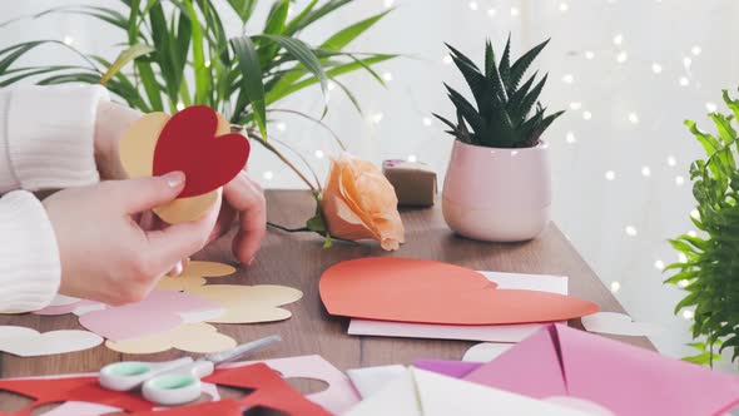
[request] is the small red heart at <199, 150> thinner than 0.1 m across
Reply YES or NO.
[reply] YES
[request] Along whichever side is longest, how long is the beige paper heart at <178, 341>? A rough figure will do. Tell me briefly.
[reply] Measured end to end, the beige paper heart at <178, 341> is approximately 0.09 m.
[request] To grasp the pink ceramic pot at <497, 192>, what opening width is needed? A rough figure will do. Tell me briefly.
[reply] The pink ceramic pot at <497, 192> is approximately 0.10 m in width.
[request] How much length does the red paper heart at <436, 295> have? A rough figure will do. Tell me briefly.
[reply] At its longest, the red paper heart at <436, 295> measures roughly 0.23 m.
